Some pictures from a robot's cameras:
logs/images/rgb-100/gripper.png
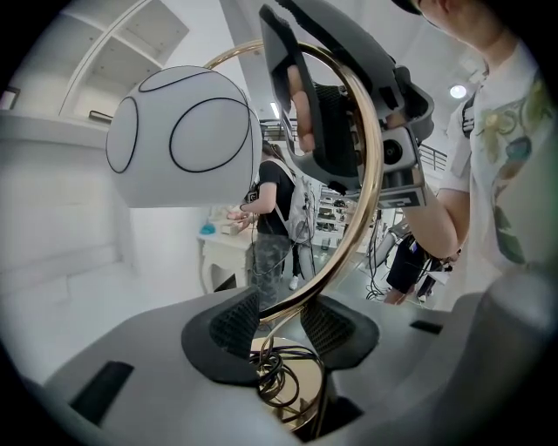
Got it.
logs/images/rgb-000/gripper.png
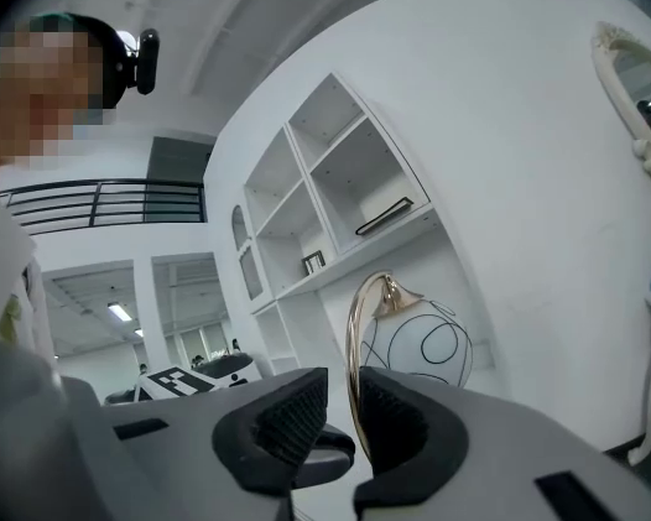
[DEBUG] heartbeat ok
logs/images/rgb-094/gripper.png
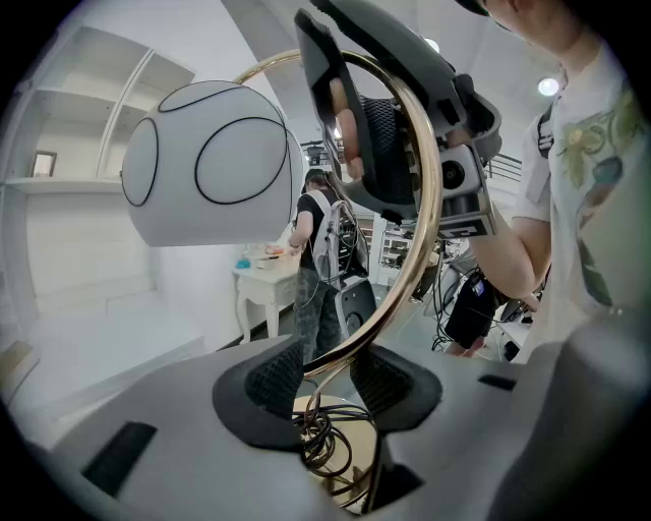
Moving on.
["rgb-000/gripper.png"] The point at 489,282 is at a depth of 39.5 centimetres.
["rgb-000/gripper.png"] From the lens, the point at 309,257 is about 95.8 centimetres away.
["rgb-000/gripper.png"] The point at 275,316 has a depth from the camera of 98.7 centimetres.
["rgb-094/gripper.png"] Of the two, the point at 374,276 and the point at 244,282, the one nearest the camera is the point at 244,282.
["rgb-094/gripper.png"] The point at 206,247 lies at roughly 92.0 centimetres from the camera.
